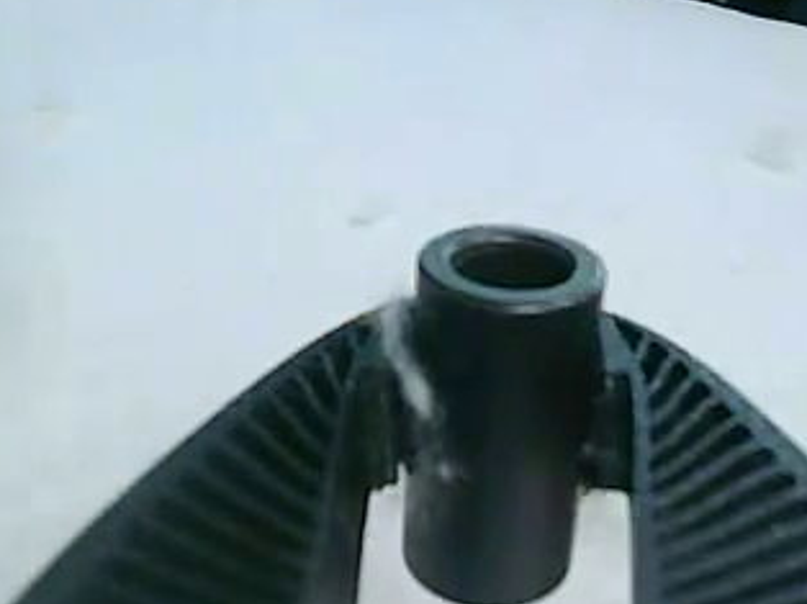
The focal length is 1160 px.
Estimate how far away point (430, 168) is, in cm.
37.9
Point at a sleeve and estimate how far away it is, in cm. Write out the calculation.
Location: (502, 417)
Endpoints: (407, 417), (600, 417)
Apparent size = 600 - 407 = 193 px
Physical size ≈ 2.0 cm
Depth = focal length * physical size / apparent size = 1160 * 2.0 / 193 = 12.0 cm
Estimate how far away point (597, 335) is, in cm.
12.2
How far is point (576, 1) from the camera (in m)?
0.490
